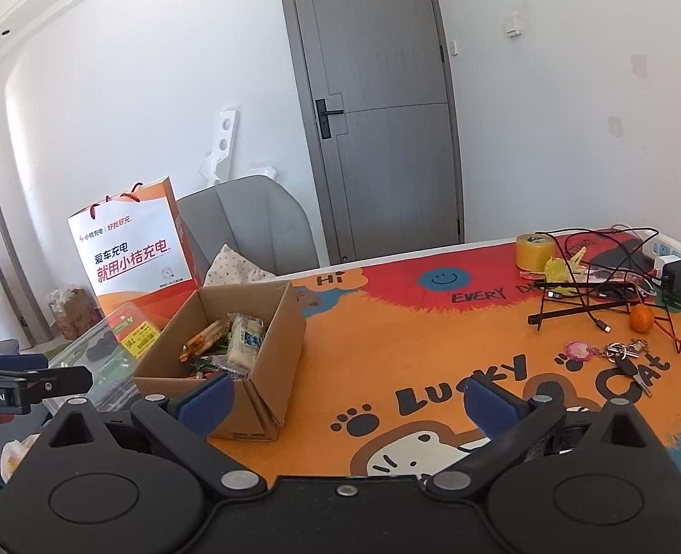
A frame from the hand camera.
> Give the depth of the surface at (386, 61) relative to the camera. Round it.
6 feet
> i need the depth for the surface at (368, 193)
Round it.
7 feet
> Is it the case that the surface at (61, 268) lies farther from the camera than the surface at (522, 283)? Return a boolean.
True
